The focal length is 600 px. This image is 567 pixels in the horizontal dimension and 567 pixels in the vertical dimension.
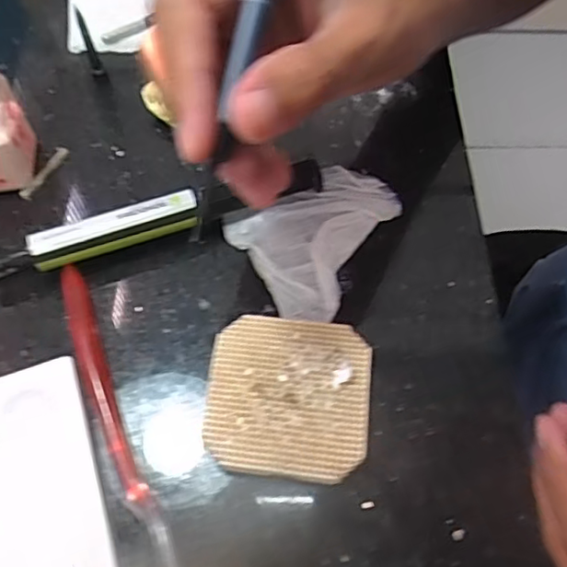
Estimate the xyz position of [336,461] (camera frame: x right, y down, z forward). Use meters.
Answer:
(0.021, 0.070, 0.234)

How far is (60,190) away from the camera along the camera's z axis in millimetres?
313

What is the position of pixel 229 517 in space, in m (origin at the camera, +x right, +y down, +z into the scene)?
(-0.021, 0.091, 0.232)

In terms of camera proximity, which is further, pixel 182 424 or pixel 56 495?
pixel 182 424

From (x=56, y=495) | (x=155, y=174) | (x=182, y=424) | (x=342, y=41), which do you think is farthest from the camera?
(x=155, y=174)

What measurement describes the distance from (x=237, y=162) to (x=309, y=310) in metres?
0.107

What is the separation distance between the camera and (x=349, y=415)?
9.55 inches

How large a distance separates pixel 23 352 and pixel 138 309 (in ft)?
0.175

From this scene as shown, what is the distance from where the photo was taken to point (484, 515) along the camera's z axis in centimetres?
23.2

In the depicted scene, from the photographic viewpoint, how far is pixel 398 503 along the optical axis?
9.21 inches

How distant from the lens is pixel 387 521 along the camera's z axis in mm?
231

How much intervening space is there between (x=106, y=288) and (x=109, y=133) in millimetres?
100

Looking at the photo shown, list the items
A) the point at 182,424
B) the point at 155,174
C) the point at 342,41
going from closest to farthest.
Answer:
the point at 342,41, the point at 182,424, the point at 155,174

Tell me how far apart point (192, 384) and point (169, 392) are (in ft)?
0.034

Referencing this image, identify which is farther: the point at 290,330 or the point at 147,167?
the point at 147,167

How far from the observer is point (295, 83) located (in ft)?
0.567

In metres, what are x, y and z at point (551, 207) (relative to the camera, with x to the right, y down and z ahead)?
(0.312, -0.088, 0.694)

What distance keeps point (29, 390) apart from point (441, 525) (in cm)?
17.4

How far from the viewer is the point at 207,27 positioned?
169 mm

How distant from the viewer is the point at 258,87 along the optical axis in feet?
0.565

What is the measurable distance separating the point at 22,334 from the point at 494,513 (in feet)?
0.709

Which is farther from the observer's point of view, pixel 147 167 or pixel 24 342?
pixel 147 167

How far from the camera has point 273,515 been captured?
233mm
